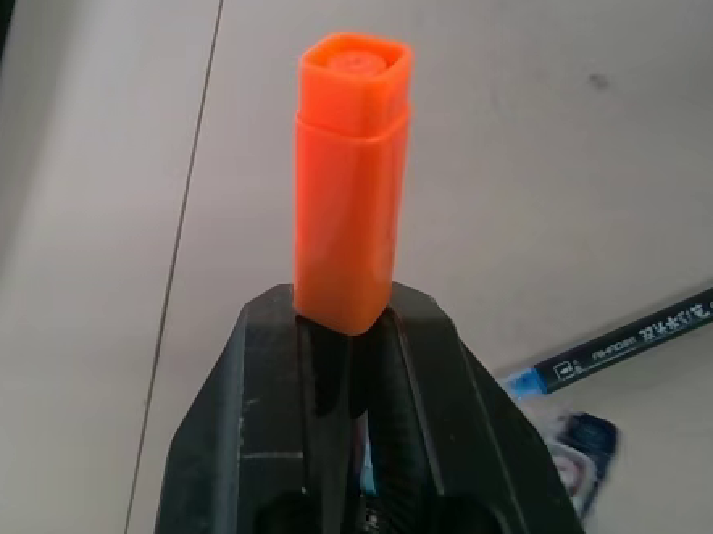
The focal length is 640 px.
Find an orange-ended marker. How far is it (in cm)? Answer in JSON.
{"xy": [354, 78], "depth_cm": 6.4}
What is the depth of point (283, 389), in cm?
6.8
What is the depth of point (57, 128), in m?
0.288
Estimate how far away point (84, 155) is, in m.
0.279
